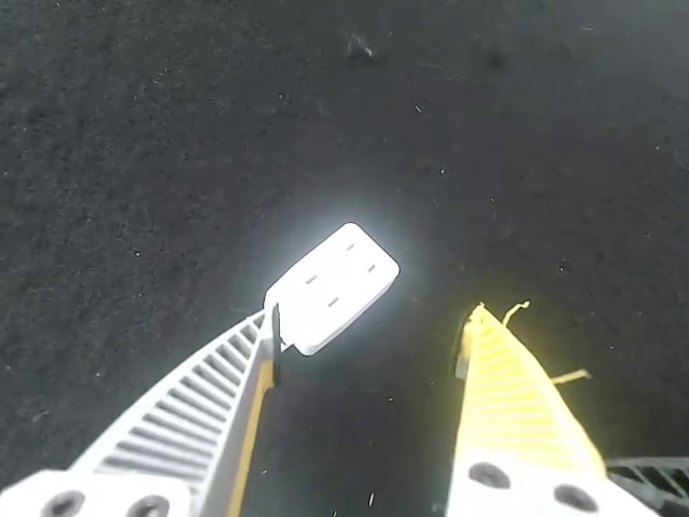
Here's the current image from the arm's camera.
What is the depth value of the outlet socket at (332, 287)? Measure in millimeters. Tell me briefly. Estimated at 182 mm.
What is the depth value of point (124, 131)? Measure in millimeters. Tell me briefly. Estimated at 227 mm.
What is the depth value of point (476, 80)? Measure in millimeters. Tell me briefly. Estimated at 287 mm.
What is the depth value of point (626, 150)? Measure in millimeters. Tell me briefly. Estimated at 280 mm.
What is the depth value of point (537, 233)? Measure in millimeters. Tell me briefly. Estimated at 240 mm.
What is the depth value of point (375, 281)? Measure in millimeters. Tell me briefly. Estimated at 185 mm.
